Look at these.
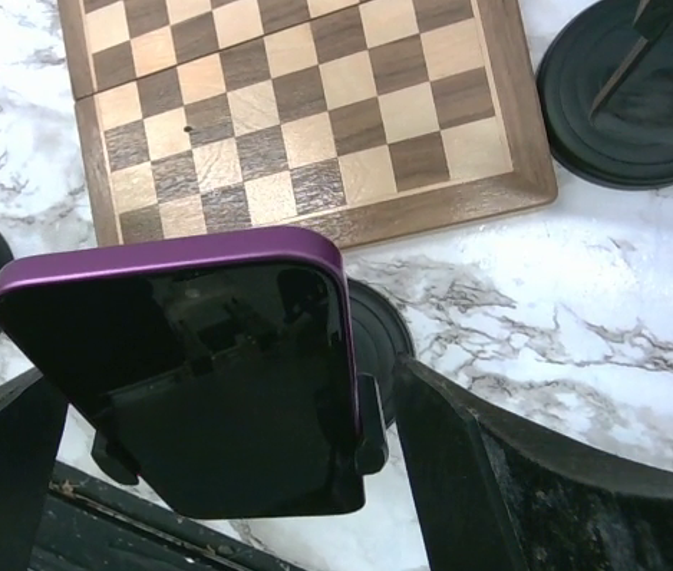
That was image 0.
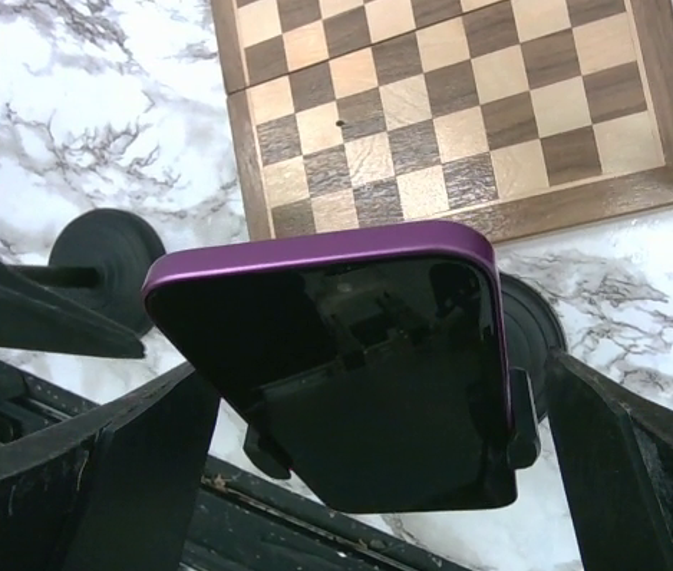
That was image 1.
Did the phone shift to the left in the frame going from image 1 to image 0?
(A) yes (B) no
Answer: (A)
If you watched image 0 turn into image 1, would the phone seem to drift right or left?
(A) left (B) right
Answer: (B)
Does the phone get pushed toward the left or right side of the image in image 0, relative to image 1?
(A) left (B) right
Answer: (A)
